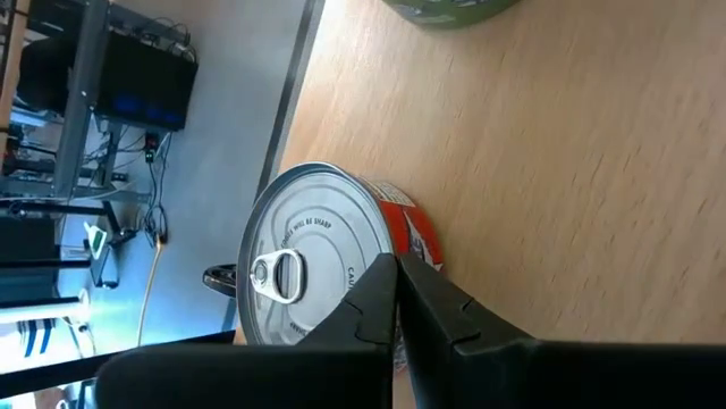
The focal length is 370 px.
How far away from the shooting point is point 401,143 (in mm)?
155

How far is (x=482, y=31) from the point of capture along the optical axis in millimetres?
135

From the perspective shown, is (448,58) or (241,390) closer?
(241,390)

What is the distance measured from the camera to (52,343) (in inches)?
129.72

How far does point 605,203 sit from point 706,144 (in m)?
0.026

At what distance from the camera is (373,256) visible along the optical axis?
115mm

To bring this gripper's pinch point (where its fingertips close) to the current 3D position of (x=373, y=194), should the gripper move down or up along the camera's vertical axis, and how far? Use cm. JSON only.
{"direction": "up", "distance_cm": 2.3}

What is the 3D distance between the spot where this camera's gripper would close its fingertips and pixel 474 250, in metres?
0.036

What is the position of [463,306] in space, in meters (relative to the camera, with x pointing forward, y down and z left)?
(0.072, 0.019, -0.019)

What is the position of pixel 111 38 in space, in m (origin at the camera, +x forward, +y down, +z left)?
(2.073, -0.970, 1.446)

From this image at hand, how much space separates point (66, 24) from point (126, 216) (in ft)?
4.302

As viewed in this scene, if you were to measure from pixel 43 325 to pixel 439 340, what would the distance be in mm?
4347

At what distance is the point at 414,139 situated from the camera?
15.1cm

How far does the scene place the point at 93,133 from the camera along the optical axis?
2.474 meters

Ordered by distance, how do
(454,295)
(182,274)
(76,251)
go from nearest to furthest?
(454,295) → (182,274) → (76,251)

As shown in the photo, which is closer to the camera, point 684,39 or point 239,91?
point 684,39

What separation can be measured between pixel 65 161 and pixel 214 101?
1.117m

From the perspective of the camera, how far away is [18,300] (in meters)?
2.991

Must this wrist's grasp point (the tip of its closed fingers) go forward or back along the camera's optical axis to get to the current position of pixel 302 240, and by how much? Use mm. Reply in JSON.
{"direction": "forward", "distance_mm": 26}

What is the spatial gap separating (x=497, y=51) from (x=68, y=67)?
2942 millimetres

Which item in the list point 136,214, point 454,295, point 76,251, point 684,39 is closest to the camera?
point 454,295

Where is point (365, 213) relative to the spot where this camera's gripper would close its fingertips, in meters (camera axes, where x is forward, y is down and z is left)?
(0.008, -0.018, 0.010)

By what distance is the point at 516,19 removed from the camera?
12.7 cm

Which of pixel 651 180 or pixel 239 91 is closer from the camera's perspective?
pixel 651 180

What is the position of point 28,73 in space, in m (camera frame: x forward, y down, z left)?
(2.167, -0.803, 2.001)

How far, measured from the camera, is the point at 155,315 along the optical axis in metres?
2.310

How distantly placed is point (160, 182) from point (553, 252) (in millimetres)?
2762
